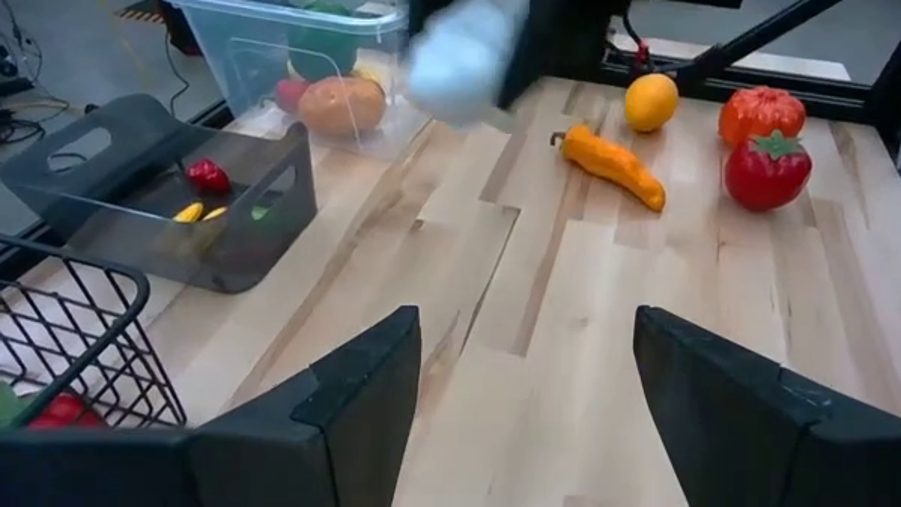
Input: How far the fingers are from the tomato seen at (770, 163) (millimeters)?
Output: 400
